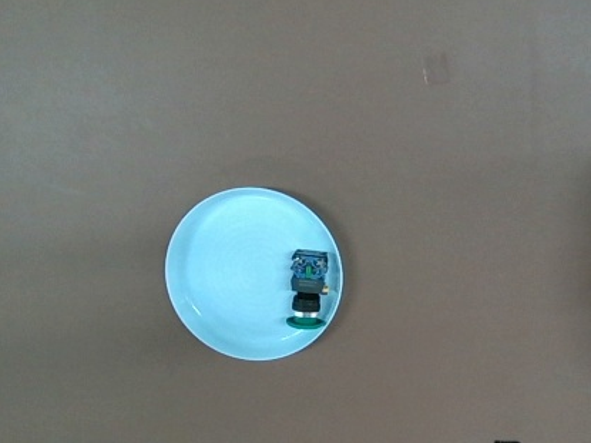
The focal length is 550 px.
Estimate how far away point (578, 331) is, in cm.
58.5
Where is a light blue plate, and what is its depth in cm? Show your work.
Position in the image: (231, 248)
Edge pixels: (165, 274), (342, 274)
Apparent size = 342 - 165 = 177 px
True size ≈ 18.3 cm
Distance from the camera = focal length · true size / apparent size = 550 · 18.3 / 177 = 56.9 cm
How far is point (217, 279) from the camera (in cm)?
58.2
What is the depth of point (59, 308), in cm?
59.9
